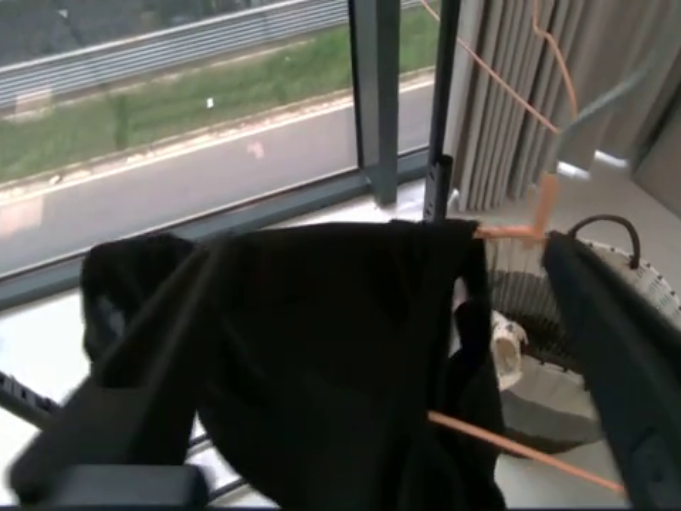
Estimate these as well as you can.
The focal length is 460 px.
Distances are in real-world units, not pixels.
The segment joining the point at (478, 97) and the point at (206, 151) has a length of 0.79 m.
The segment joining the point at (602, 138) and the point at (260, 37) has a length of 1.18 m.
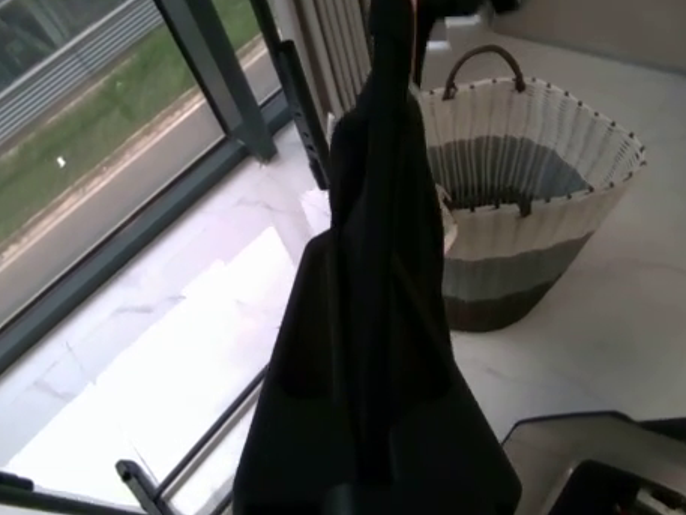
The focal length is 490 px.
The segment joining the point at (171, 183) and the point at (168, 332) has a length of 0.48 m.
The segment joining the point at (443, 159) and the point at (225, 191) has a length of 0.69 m.
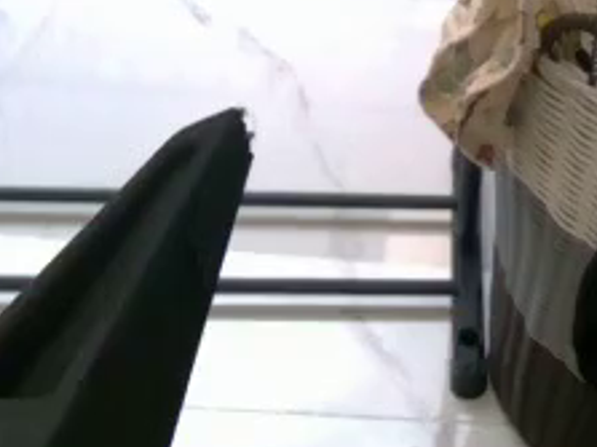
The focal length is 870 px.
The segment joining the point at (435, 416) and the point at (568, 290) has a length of 0.28 m.
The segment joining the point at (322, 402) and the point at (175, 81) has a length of 0.59 m.
